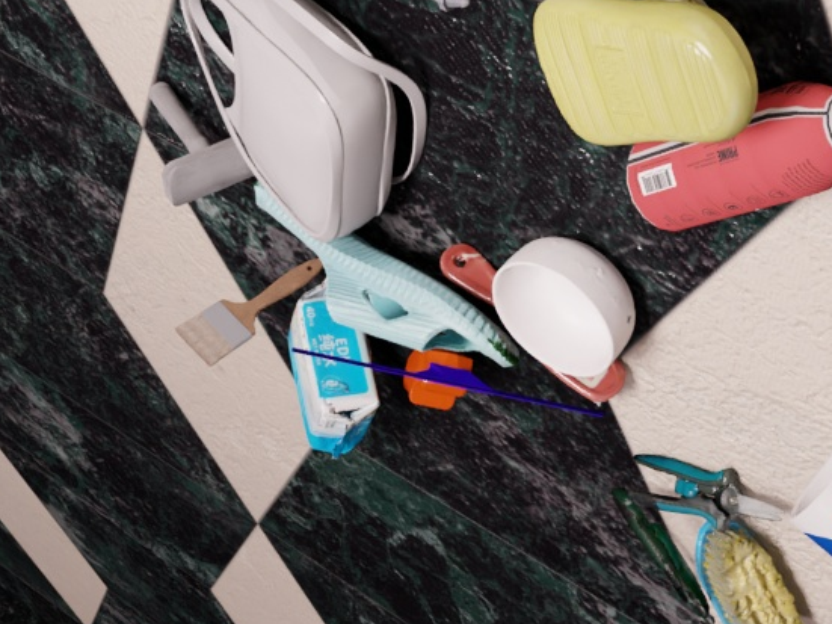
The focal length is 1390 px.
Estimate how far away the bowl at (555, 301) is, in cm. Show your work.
Edges: (509, 257), (620, 355)
Actual size ≈ 10.5 cm
Size in pixels = √((620 − 509)² + (355 − 257)²) = 148 px
Distance from the camera = focal length × actual size / size in pixels = 1390 × 10.5 / 148 = 98.6 cm
